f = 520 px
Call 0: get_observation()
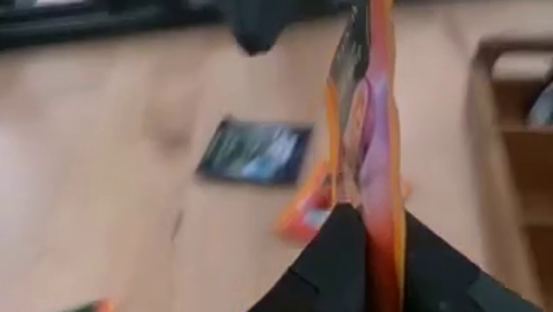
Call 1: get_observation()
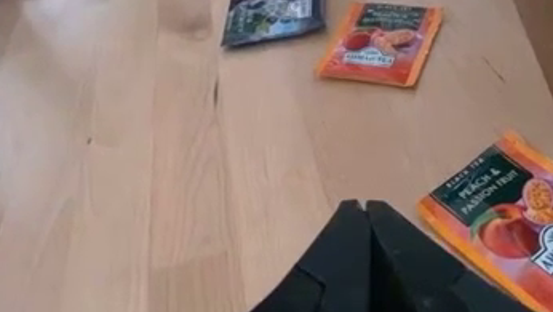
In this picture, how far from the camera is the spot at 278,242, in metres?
0.250 m
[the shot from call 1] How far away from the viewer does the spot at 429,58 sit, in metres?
0.310 m
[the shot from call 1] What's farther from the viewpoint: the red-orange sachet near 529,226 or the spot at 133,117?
The spot at 133,117
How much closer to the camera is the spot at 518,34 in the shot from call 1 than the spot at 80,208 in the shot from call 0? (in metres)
0.074 m
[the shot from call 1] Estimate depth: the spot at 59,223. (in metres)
0.299 m
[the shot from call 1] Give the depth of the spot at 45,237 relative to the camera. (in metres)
0.295 m
